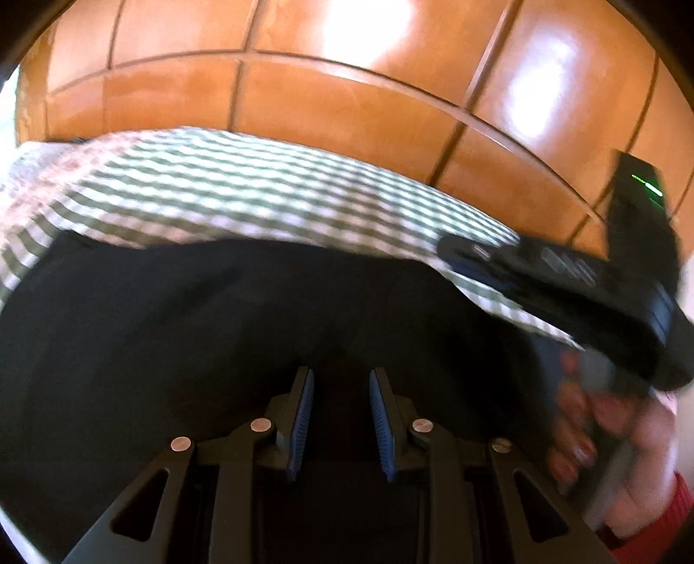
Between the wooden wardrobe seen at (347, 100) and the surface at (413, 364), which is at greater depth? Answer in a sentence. The wooden wardrobe seen at (347, 100) is further away.
